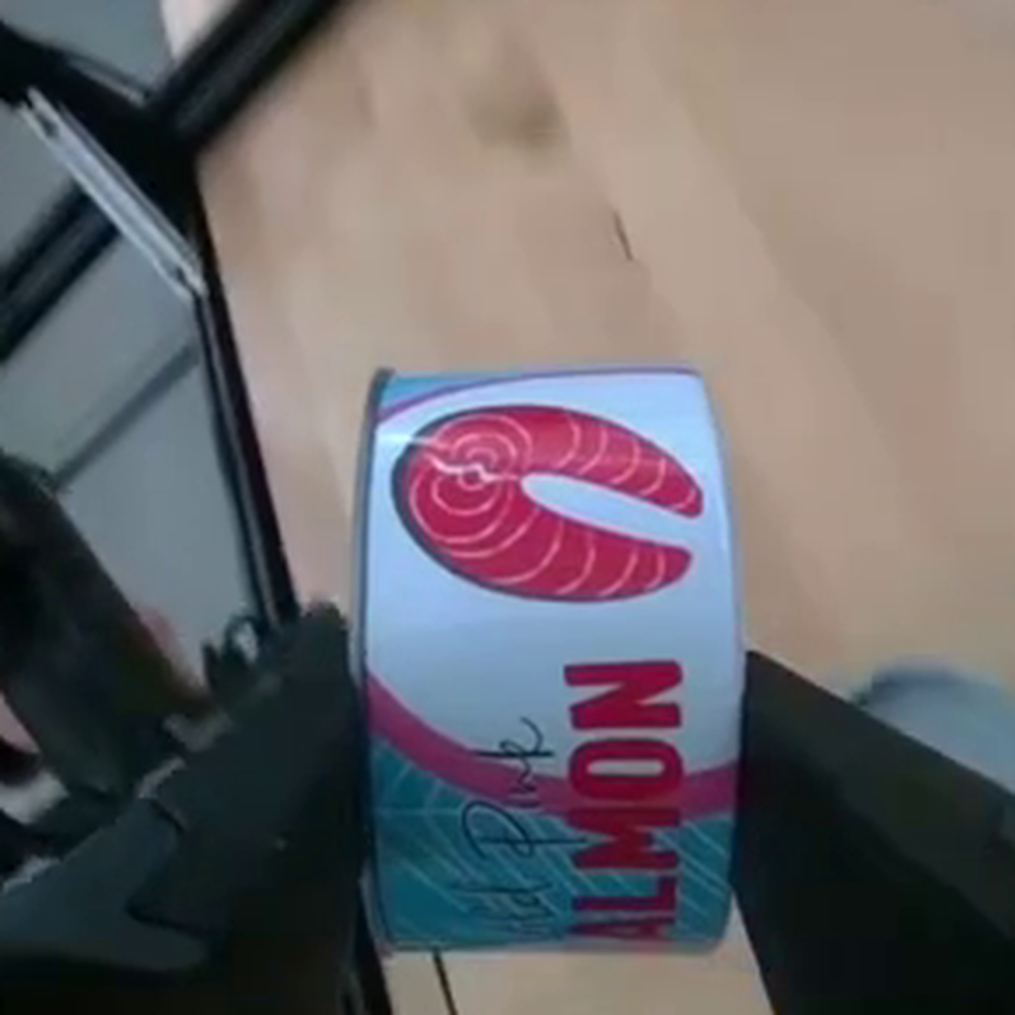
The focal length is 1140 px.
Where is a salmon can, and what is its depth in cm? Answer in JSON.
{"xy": [547, 663], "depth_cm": 9.3}
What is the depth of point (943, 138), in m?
0.409
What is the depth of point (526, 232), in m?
0.535
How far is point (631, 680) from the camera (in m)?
0.092
